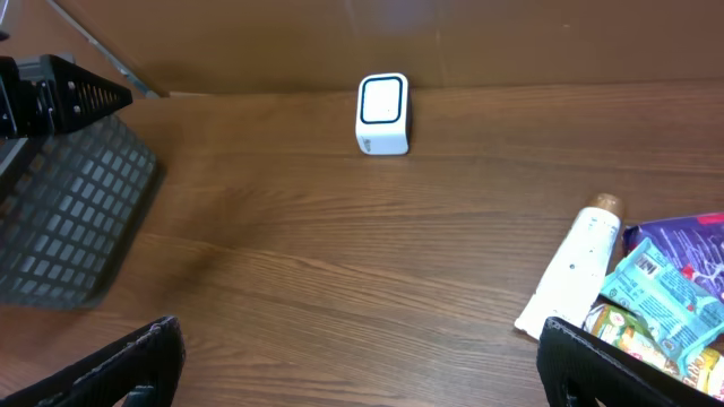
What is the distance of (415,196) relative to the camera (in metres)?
0.617

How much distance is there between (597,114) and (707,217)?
23.1 cm

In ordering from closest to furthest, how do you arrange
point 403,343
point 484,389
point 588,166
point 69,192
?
1. point 484,389
2. point 403,343
3. point 588,166
4. point 69,192

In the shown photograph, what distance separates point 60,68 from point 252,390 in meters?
0.467

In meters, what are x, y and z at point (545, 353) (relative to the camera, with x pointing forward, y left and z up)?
(0.092, -0.047, -0.038)

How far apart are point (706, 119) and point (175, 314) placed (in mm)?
901

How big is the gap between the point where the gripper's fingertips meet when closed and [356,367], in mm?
463

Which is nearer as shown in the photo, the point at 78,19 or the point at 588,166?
the point at 588,166

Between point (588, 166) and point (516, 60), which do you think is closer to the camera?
point (588, 166)

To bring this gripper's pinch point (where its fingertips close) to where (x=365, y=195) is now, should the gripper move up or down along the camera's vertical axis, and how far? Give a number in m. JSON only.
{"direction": "up", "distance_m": 0.047}

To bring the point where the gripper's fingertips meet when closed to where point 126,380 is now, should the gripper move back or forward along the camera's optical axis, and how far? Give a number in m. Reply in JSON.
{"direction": "back", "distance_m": 0.022}

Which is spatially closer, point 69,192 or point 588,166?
point 588,166

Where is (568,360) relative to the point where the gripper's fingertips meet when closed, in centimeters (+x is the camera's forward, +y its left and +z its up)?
(-1.4, -4.7, 0.0)

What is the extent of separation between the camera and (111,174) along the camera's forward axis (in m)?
0.693

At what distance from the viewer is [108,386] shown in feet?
0.222

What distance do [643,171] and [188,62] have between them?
0.934 metres

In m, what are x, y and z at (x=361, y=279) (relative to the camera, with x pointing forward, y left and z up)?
(0.573, -0.004, -0.121)

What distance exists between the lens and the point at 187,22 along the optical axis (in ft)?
2.466

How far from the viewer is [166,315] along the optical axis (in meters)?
0.648

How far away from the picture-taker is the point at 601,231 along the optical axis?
0.462 m

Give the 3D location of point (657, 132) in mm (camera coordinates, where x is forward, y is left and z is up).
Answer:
(548, -451, 104)

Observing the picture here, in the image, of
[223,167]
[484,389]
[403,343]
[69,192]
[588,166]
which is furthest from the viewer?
[223,167]

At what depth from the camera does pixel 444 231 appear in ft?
1.879

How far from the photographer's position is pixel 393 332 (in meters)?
0.521

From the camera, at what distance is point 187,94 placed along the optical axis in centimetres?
97.3

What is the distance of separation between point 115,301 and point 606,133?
914 mm

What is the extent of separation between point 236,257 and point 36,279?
313 millimetres
